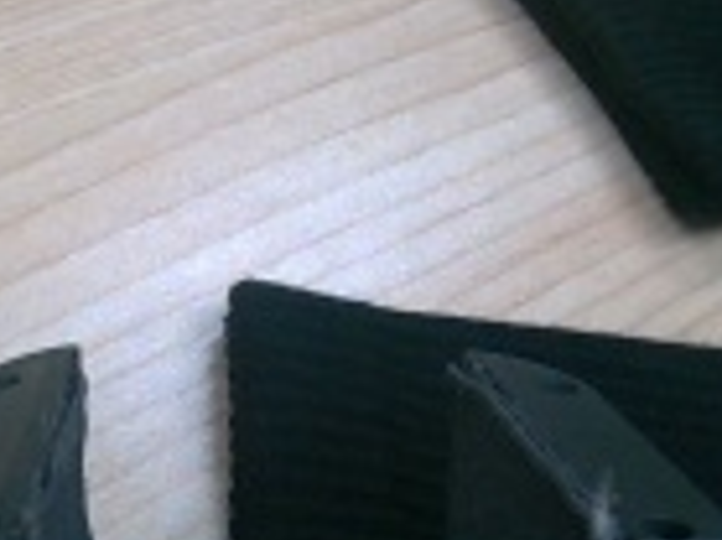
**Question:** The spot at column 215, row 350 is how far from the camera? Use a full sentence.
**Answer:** Measured from the camera, the spot at column 215, row 350 is 5.7 in away.

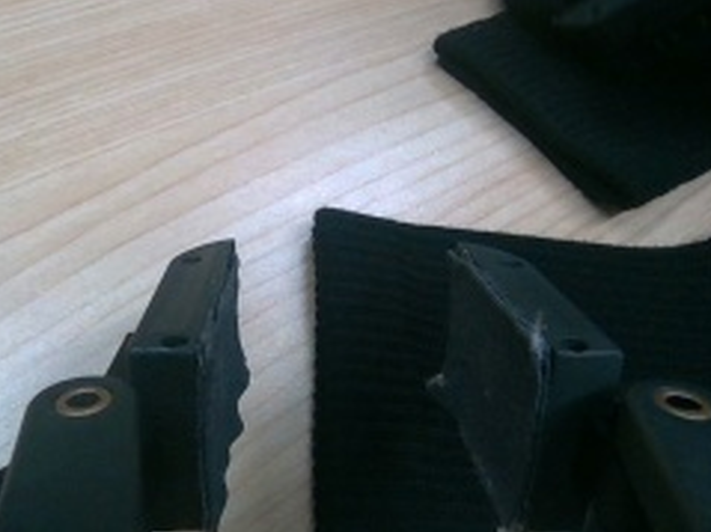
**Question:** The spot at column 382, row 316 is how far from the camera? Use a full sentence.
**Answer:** Measured from the camera, the spot at column 382, row 316 is 5.5 in away.

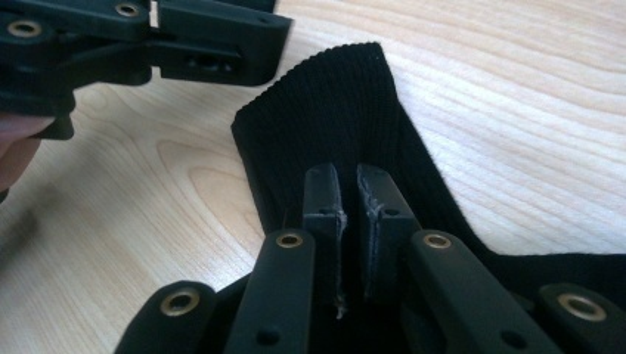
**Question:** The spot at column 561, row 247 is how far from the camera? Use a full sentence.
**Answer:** Measured from the camera, the spot at column 561, row 247 is 4.2 in away.

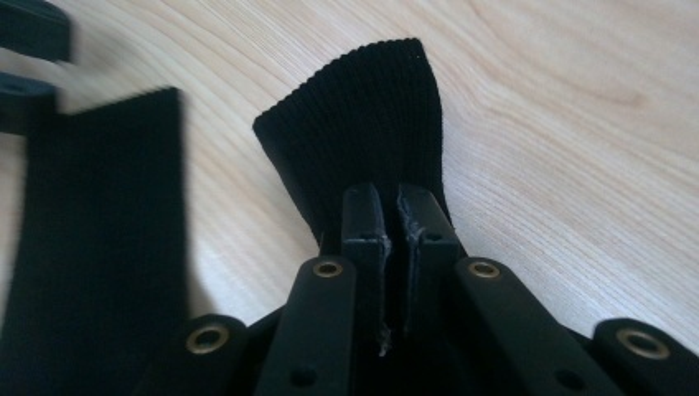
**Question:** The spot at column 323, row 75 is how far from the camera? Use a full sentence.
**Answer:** Measured from the camera, the spot at column 323, row 75 is 4.4 in away.

